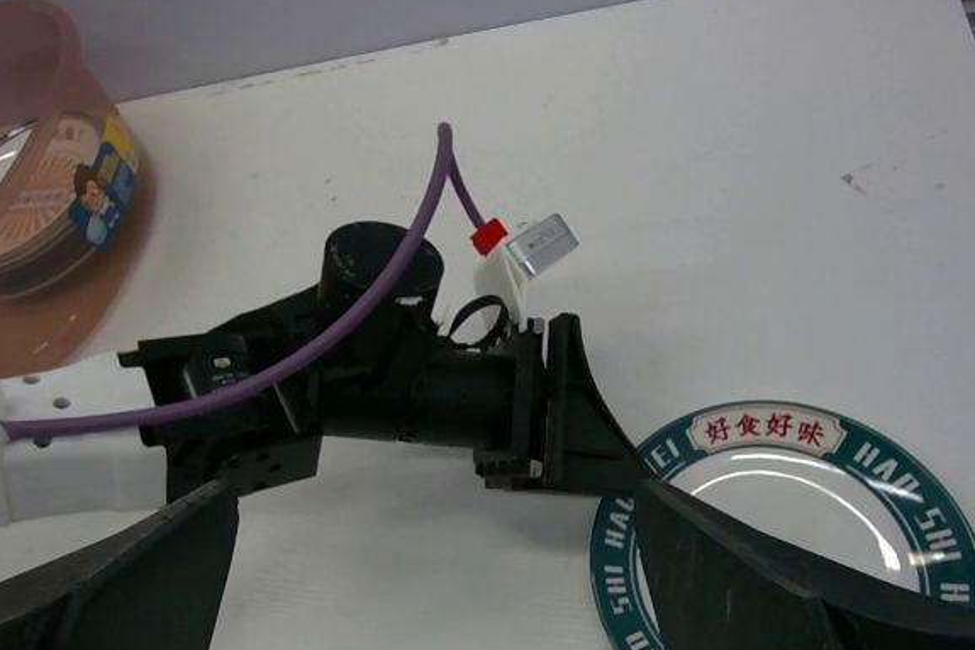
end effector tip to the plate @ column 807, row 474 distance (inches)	13.2
